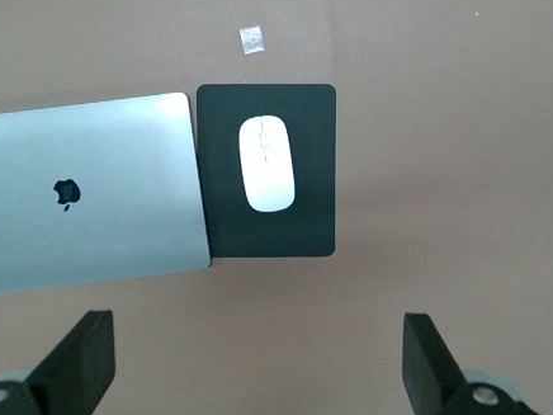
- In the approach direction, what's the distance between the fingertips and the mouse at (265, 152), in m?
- Roughly 0.396 meters.
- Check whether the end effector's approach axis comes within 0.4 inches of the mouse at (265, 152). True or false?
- False.
